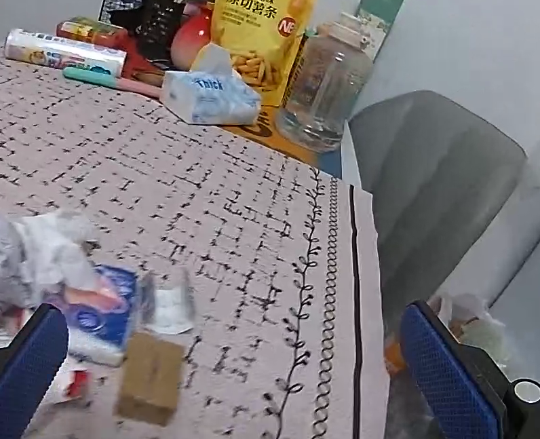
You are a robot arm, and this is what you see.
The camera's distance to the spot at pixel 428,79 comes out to 38.7 in.
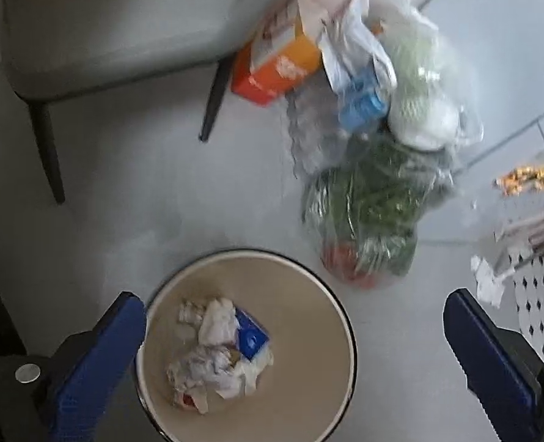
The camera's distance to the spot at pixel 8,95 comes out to 28.8 in.
